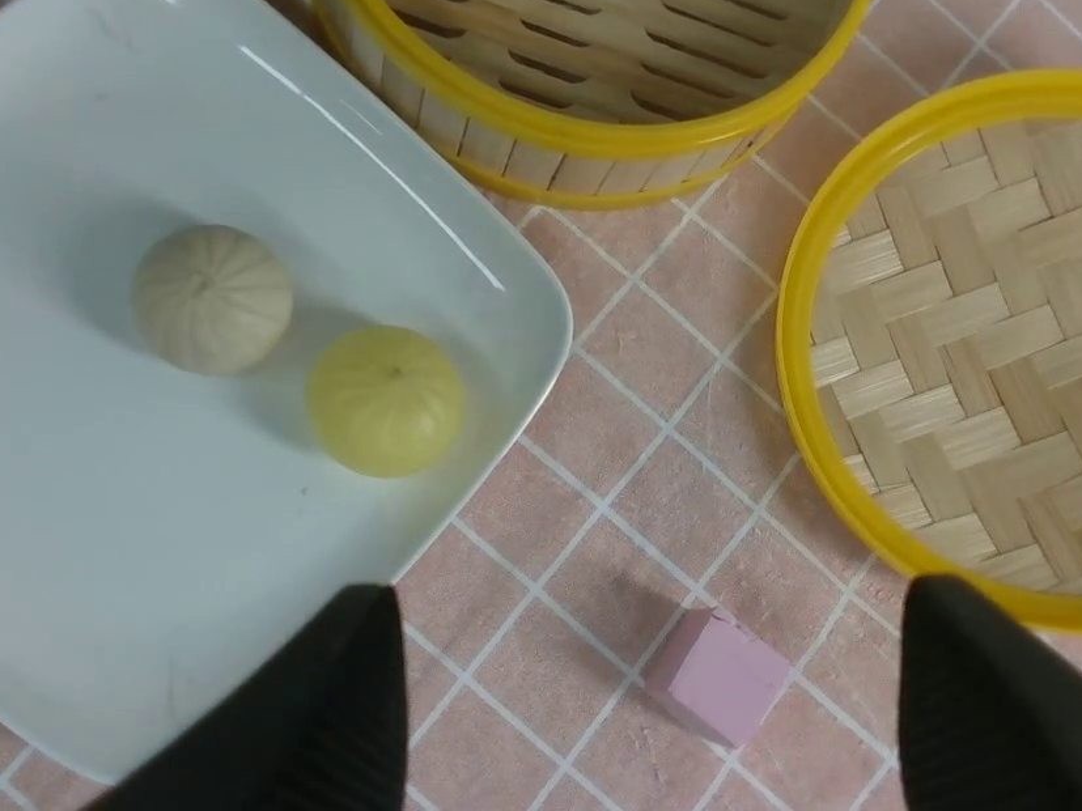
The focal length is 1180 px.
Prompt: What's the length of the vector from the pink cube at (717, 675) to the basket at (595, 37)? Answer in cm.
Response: 24.9 cm

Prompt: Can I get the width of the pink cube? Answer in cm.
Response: 4.4 cm

